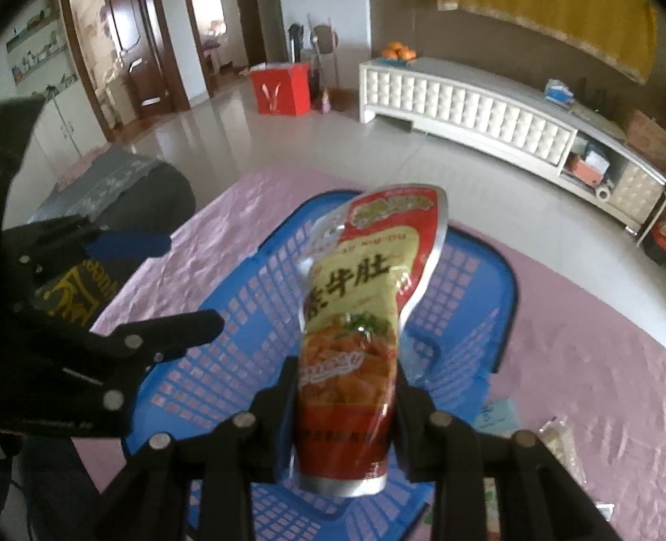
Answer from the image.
The camera depth at the spot at pixel (x=341, y=242) is 12 centimeters.
In this photo, of the spot at pixel (x=303, y=411) and the spot at pixel (x=464, y=441), the one closer to the camera is the spot at pixel (x=464, y=441).
Seen from the camera, the spot at pixel (x=354, y=83) lies at a depth of 159 centimeters.
The spot at pixel (x=375, y=319) is at a depth of 9 centimeters.
The depth of the spot at pixel (x=368, y=361) is 8 centimeters.
The distance between the lens and the spot at pixel (x=335, y=180) is 44 centimeters.
